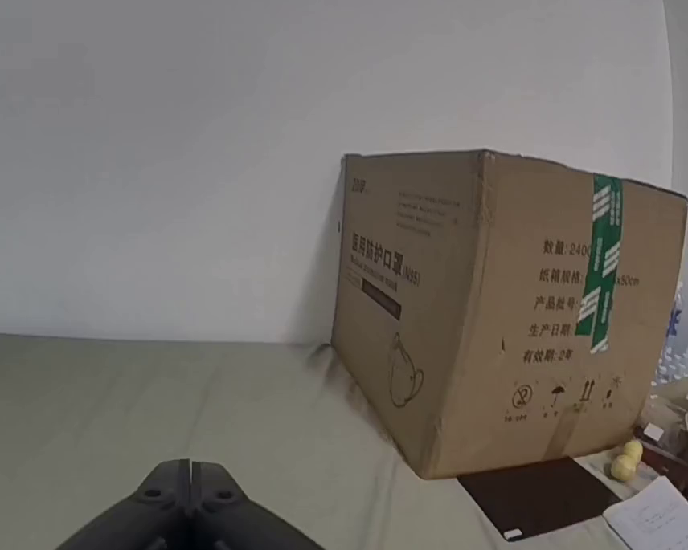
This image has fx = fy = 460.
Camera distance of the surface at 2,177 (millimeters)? 893
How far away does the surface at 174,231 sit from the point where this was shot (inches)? 42.4
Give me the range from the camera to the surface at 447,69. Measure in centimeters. 121.4
